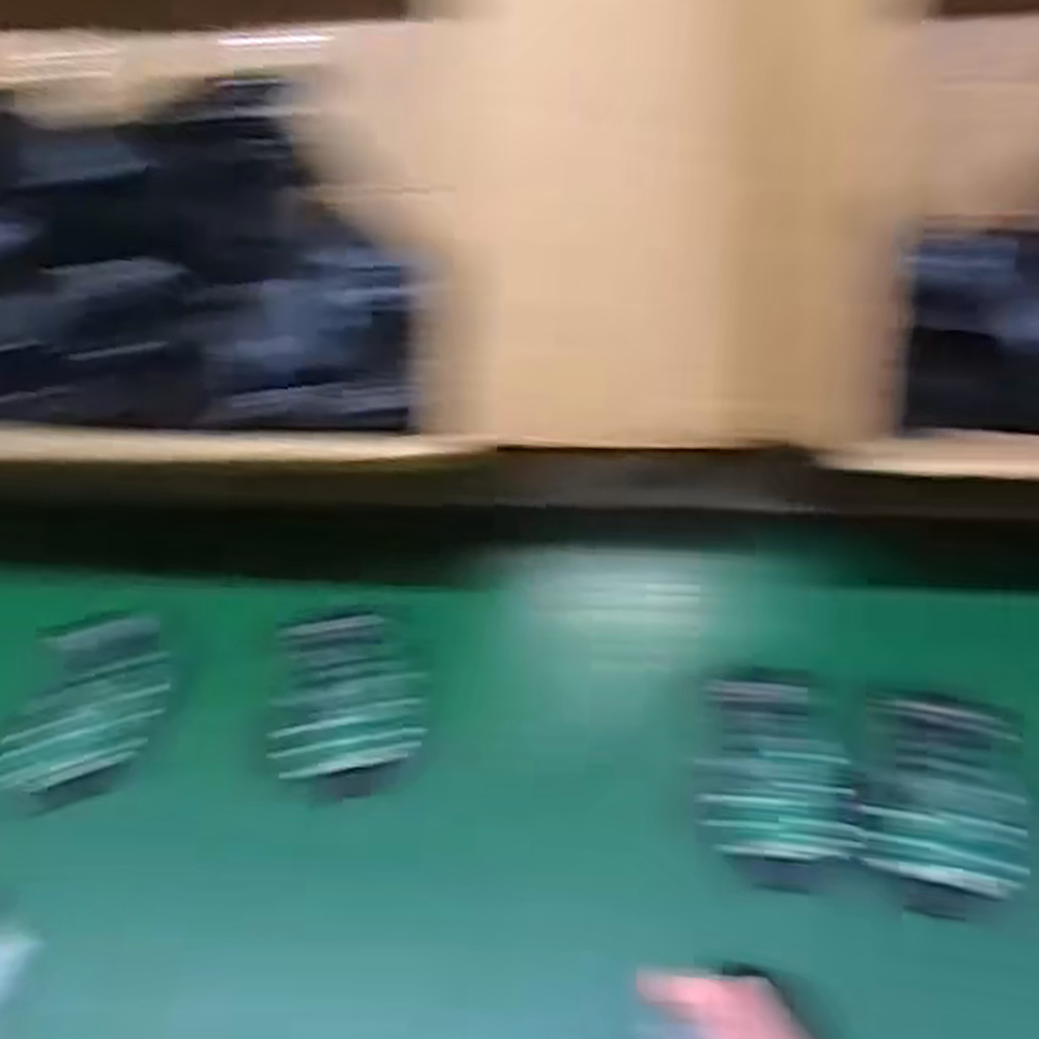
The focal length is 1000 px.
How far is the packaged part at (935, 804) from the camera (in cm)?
48.4
